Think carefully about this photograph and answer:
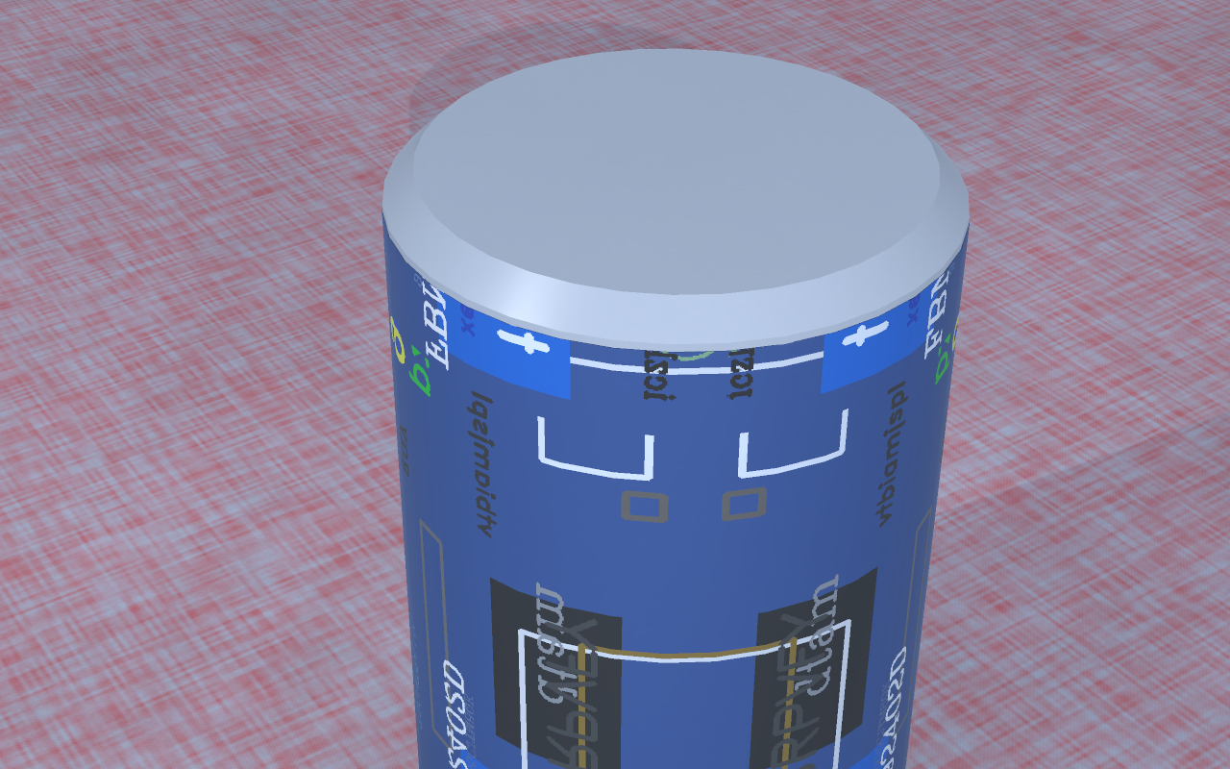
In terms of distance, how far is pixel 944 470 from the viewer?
0.39m

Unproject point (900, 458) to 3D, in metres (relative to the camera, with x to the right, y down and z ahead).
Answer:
(0.035, 0.009, 0.250)

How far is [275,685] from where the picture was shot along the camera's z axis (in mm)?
335

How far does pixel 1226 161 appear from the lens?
1.613 feet

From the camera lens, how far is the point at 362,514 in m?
0.37

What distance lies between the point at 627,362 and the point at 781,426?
20 mm

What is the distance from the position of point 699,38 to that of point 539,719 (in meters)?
0.32

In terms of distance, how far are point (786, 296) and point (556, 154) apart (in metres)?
0.04

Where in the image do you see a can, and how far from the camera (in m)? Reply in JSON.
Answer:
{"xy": [670, 413], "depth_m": 0.231}

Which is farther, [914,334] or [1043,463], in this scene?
[1043,463]

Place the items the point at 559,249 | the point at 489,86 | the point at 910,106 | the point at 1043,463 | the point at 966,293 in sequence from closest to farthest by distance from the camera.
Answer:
1. the point at 559,249
2. the point at 489,86
3. the point at 1043,463
4. the point at 966,293
5. the point at 910,106

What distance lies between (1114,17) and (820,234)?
35.4cm

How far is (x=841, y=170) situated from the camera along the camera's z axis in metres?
0.25

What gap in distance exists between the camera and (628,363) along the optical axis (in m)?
0.23

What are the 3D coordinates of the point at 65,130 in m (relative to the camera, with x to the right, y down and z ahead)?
(-0.136, -0.063, 0.502)

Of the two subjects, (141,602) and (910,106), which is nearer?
(141,602)

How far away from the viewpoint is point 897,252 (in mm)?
237

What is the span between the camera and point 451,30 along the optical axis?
554mm
